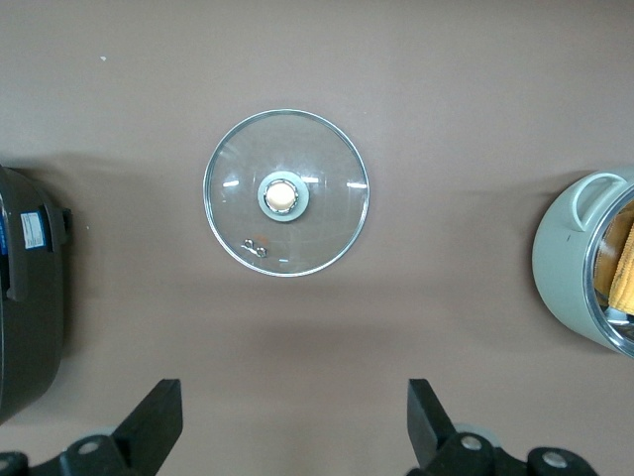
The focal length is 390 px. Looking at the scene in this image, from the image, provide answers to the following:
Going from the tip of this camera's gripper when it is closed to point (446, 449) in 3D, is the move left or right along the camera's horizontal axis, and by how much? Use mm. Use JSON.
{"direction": "right", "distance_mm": 45}

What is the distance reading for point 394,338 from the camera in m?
0.580

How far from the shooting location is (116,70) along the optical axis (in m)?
0.544

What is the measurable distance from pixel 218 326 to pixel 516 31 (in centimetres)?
60.3

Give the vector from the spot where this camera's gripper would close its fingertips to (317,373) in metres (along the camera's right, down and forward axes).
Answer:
(0.006, 0.139, 0.424)

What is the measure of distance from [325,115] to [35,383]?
1.735 feet

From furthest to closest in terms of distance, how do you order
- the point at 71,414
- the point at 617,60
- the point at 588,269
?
1. the point at 71,414
2. the point at 617,60
3. the point at 588,269

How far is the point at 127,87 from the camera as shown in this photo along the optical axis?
1.792 feet

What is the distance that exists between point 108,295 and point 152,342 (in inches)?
3.86

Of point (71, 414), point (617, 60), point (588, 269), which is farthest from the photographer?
point (71, 414)

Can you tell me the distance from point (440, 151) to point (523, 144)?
0.119 meters

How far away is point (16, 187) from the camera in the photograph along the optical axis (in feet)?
1.530

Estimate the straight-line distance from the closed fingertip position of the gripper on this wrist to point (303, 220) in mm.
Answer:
410

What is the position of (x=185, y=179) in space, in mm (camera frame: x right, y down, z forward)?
(-196, -91, 560)

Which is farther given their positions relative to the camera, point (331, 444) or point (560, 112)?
point (331, 444)

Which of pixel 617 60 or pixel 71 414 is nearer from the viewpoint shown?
pixel 617 60

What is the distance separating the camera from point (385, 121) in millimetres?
545

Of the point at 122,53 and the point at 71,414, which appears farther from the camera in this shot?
the point at 71,414

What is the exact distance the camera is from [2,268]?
42.8 cm

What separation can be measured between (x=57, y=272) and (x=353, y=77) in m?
0.492

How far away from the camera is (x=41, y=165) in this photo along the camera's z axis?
0.561 m

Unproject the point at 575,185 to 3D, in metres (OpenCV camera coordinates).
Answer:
(0.320, -0.071, 0.478)

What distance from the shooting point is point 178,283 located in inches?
22.72

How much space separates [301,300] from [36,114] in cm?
47.3

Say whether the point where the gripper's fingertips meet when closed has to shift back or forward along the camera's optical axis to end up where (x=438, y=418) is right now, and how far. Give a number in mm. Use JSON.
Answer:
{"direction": "back", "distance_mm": 47}

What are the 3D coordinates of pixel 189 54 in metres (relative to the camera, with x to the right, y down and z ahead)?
(-0.185, -0.266, 0.540)

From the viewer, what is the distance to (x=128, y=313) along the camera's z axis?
1.916 feet
